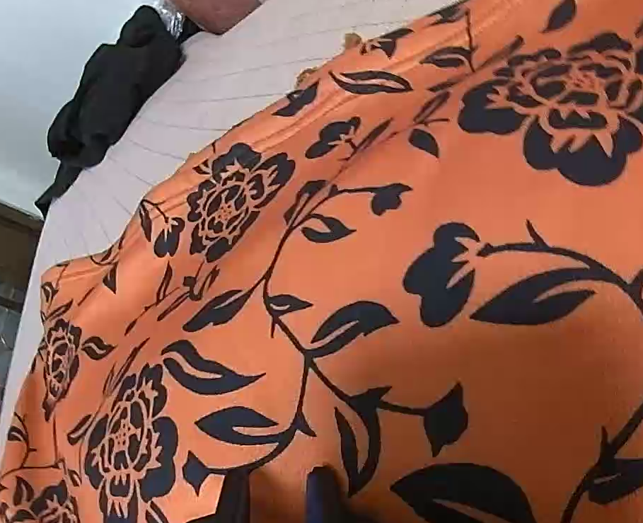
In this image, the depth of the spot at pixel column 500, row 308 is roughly 96 mm.
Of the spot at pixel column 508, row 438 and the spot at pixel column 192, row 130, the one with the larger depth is the spot at pixel column 192, row 130.
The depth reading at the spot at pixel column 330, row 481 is 97 mm.
